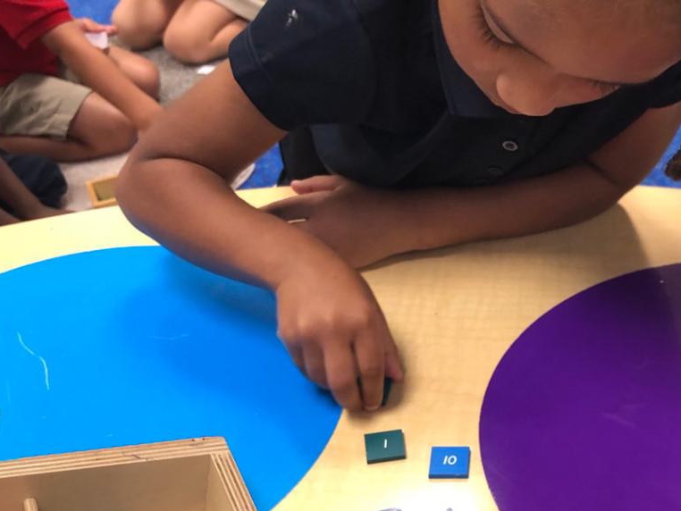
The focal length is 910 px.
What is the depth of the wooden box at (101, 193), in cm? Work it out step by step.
Edge pixels: (101, 177), (101, 207)
Real size ≈ 3.4 cm
Size in pixels = 207 − 177 = 30 px
Distance = focal length × real size ÷ size in pixels = 910 × 3.4 ÷ 30 = 103.1 cm
